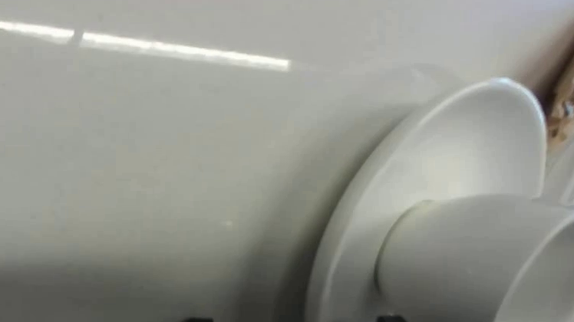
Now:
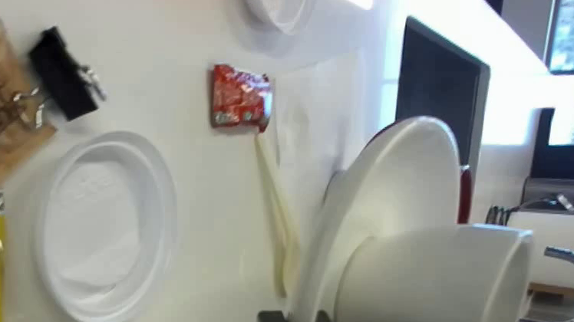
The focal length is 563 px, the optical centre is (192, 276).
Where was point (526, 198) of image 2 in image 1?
out of view
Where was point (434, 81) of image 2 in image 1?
out of view
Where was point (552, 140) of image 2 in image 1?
out of view
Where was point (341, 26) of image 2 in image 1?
out of view
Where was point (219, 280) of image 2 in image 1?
out of view
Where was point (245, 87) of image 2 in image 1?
out of view
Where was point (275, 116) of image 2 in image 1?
out of view
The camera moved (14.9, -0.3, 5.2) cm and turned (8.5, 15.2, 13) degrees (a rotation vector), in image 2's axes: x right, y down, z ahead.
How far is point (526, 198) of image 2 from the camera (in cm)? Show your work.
In image 1: out of view, so can't triangulate
Depth by eye ≈ 171.4 cm
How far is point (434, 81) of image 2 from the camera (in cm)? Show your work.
In image 1: out of view, so can't triangulate
Depth by eye ≈ 72.1 cm
